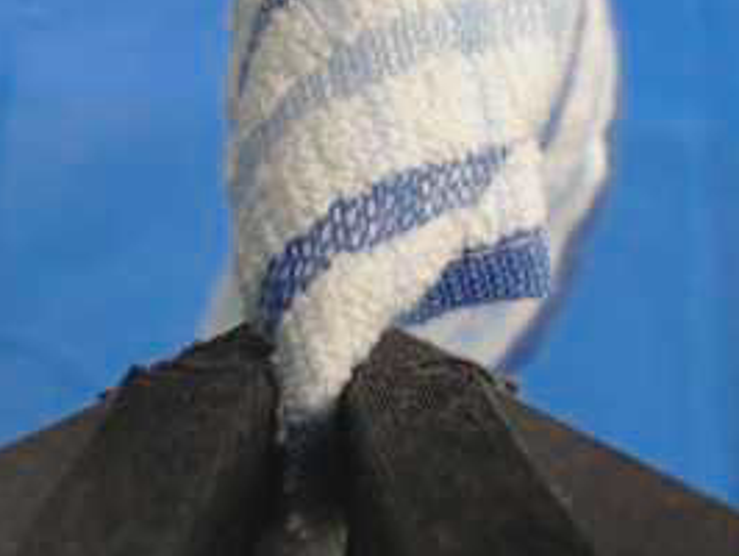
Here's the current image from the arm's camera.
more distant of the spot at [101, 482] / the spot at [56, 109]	spot at [56, 109]
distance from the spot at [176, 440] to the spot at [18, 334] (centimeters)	52.4
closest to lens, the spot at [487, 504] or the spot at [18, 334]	spot at [487, 504]
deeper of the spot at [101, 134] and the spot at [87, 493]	spot at [101, 134]
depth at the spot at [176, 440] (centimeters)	11.7
